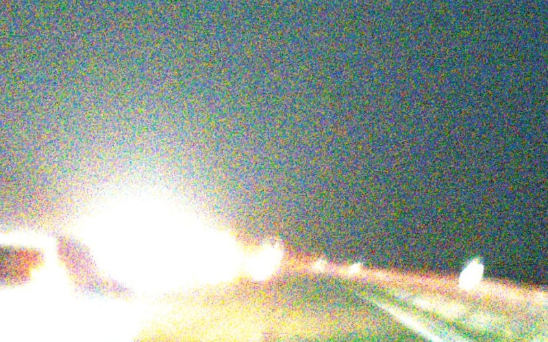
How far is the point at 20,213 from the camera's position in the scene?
11229 millimetres

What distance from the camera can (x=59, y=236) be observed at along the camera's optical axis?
1208cm

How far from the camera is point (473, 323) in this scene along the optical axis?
26057mm

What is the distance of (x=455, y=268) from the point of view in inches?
1001

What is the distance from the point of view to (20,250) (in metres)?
11.0

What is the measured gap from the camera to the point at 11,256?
36.1 feet

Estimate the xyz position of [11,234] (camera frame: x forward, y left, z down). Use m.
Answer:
(11.06, 2.56, 0.61)

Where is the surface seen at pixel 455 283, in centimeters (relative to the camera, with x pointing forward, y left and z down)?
(2533, -421, 248)

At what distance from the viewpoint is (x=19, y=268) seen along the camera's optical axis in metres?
11.0

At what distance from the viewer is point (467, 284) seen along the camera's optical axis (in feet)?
82.8

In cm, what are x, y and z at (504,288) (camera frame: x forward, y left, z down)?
(2511, -531, 257)

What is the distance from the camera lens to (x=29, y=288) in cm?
1101
